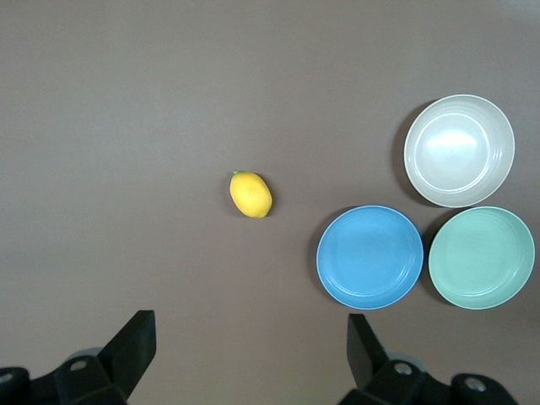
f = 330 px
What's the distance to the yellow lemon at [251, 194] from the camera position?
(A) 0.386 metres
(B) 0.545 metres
B
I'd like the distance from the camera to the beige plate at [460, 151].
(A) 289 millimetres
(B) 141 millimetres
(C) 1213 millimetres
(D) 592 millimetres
D
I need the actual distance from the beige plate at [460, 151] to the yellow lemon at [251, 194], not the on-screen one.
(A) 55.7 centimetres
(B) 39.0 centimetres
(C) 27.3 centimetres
B
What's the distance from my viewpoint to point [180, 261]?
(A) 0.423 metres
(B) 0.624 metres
B
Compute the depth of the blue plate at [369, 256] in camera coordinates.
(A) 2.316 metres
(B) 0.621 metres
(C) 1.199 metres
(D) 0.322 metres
B
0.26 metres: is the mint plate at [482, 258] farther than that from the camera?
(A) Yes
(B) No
A
